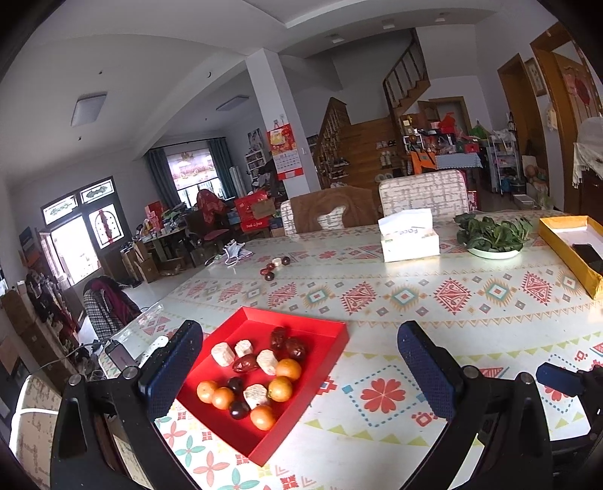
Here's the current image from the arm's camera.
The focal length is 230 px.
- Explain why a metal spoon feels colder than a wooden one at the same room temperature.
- Metal conducts heat away from your hand faster than wood does.
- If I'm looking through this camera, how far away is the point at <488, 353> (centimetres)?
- 21 cm
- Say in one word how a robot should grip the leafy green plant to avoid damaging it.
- Gently
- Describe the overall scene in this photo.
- A bright, lived-in room has a large table in front covered with a colourful patterned cloth, holding a tray of small food items, a tissue box and a leafy plant. Behind it are chairs, a wooden staircase and a cluttered area near curtained windows. Dark gripper parts show along the bottom edge.
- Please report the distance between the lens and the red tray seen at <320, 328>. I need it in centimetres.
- 36 cm
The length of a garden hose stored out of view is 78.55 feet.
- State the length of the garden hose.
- 78.55 feet
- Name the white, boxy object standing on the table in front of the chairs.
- A tissue box
